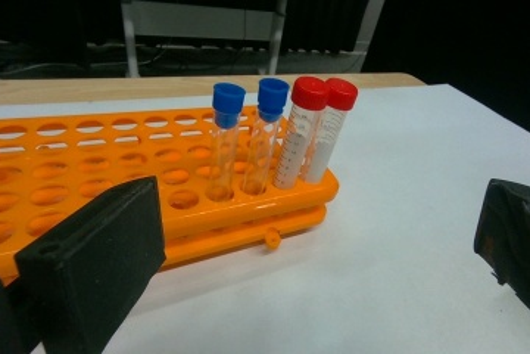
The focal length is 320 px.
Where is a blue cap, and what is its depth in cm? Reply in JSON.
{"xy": [271, 86], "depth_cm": 17.1}
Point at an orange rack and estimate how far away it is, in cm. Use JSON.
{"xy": [53, 158], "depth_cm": 19.8}
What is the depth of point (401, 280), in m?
0.237
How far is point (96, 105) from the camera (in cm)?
33.0
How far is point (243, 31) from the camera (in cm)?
171.9
